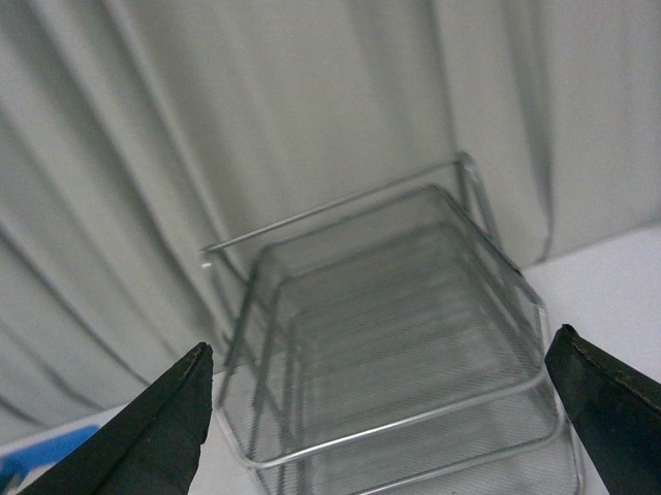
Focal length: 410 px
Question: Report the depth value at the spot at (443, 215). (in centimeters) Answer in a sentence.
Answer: From the lens, the spot at (443, 215) is about 59.0 centimeters away.

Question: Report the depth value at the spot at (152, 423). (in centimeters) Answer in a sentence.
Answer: From the lens, the spot at (152, 423) is about 7.2 centimeters away.

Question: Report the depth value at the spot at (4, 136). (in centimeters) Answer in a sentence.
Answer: From the lens, the spot at (4, 136) is about 46.0 centimeters away.

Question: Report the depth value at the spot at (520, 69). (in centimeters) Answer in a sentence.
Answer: From the lens, the spot at (520, 69) is about 46.6 centimeters away.

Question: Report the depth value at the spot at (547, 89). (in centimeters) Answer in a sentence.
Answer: From the lens, the spot at (547, 89) is about 48.0 centimeters away.

